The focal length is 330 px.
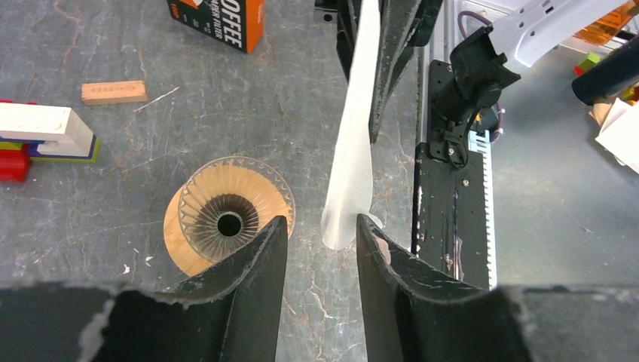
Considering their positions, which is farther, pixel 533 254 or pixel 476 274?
pixel 533 254

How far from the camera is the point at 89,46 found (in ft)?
1.503

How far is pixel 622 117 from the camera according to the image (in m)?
0.614

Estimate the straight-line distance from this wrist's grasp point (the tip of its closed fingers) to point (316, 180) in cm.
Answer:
31.5

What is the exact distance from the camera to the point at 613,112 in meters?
0.625

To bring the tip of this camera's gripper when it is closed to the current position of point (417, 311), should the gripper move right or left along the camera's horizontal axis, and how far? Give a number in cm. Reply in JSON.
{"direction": "right", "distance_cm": 1.7}

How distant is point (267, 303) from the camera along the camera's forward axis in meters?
0.092

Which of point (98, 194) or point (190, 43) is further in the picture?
point (190, 43)

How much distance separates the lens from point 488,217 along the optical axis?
503mm

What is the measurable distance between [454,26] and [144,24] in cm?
56.0

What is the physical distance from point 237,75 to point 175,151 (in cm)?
15.1

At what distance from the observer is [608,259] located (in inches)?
20.75

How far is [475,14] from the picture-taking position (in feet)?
2.012

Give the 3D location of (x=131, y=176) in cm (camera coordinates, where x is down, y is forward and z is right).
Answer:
(-0.7, 40.9, -24.4)

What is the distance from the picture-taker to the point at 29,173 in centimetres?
38.4

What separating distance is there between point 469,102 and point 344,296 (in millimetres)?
330

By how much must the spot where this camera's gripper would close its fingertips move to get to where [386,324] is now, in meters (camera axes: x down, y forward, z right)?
(0.014, -0.074, 0.016)

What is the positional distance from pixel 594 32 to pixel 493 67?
49.8 centimetres

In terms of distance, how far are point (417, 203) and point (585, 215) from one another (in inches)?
12.20

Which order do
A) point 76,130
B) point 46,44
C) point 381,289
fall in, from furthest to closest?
point 46,44
point 76,130
point 381,289

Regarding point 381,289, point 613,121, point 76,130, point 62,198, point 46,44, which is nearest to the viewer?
point 381,289

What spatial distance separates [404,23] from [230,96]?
367 mm

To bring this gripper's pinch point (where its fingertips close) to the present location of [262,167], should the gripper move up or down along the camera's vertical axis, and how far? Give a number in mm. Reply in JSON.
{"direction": "up", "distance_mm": 39}

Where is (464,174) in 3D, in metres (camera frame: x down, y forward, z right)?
(-0.012, 0.519, 0.223)

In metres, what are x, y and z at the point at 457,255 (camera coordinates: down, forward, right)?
(0.106, 0.468, 0.192)

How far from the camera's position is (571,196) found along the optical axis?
55.6 centimetres

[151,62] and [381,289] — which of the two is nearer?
[381,289]
